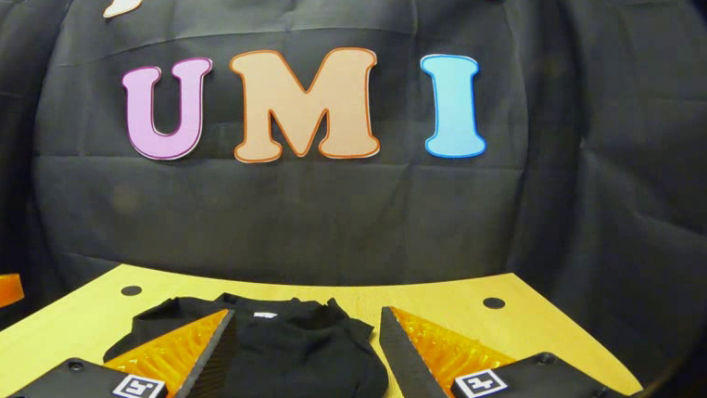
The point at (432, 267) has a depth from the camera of 29.9 in.
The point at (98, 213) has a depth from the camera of 26.0 in.
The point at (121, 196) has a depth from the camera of 26.2 in.
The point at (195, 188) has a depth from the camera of 27.1 in.
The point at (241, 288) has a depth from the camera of 24.8 in.
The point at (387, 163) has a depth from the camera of 28.2 in.
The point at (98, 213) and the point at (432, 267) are 37.7 in apart.
